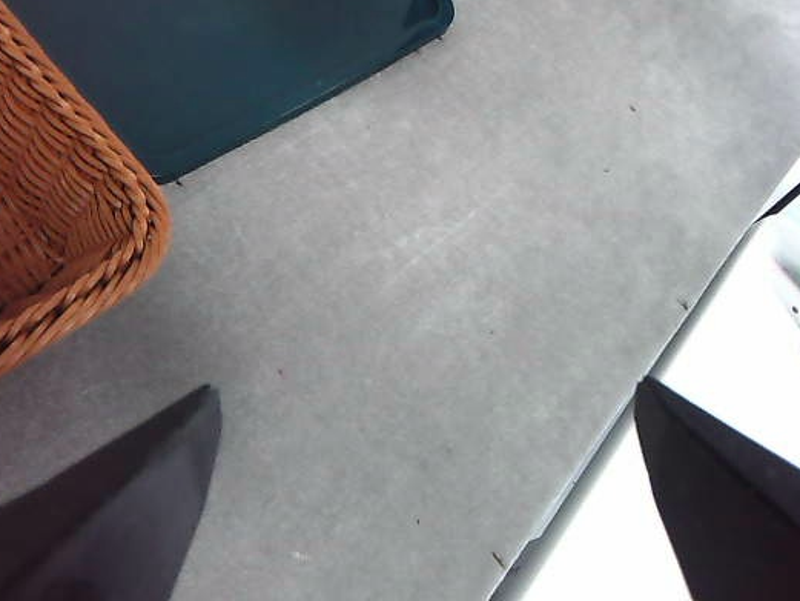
Question: Robot, how far are your fingertips from the wicker basket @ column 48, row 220?
Answer: about 25.4 centimeters

